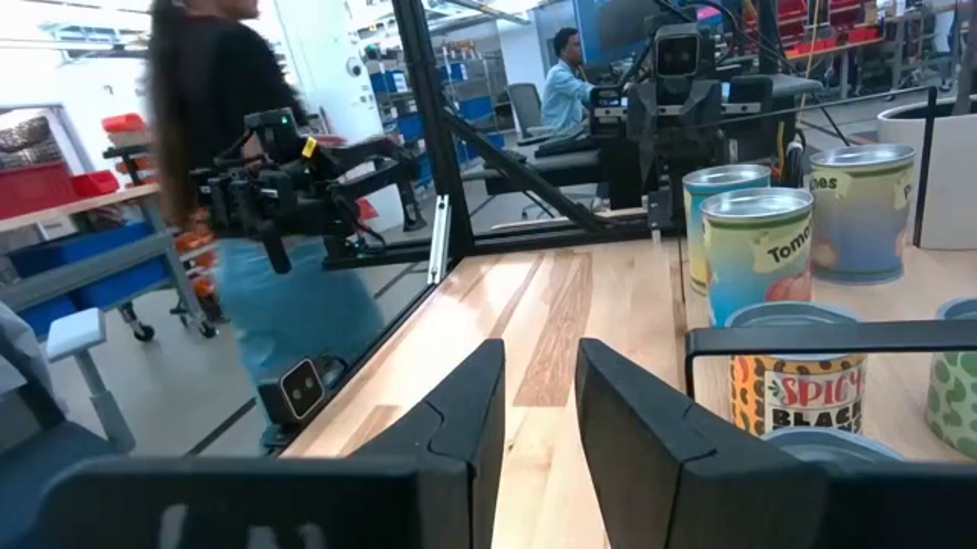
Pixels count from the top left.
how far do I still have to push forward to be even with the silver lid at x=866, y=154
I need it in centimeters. 30.1
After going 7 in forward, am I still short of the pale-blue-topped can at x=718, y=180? yes
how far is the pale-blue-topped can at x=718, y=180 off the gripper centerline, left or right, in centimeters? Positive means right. 17.8
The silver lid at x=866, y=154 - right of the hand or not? yes
